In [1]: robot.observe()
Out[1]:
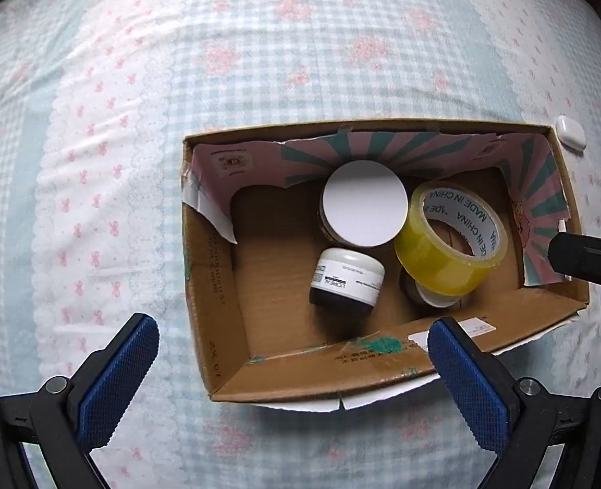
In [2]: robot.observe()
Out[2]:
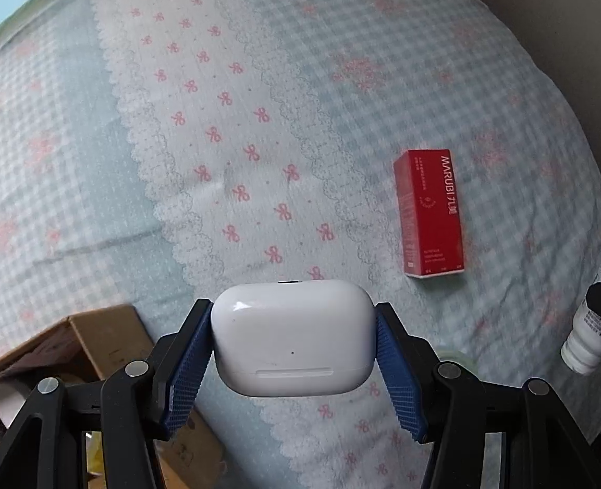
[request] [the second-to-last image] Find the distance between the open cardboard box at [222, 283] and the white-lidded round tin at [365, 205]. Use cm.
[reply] Looks like 12.3 centimeters.
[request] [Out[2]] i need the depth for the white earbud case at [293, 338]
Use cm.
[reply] Somewhere near 9.6 centimeters.
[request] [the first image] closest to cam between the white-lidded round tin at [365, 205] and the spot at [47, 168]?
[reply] The white-lidded round tin at [365, 205].
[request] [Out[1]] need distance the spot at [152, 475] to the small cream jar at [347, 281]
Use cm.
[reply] It's about 28.9 centimeters.
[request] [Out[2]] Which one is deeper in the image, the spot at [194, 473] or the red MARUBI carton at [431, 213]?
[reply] The red MARUBI carton at [431, 213] is further.
